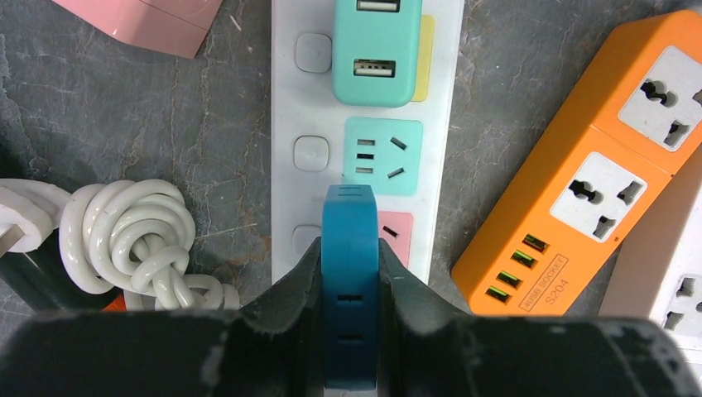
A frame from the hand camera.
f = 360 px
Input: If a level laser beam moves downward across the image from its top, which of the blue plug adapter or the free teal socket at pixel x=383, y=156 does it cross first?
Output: the free teal socket
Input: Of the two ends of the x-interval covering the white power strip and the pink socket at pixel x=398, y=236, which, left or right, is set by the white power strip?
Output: left
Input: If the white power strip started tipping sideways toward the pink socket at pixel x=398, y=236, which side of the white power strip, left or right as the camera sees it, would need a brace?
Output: right
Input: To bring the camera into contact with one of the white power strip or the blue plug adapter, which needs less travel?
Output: the blue plug adapter
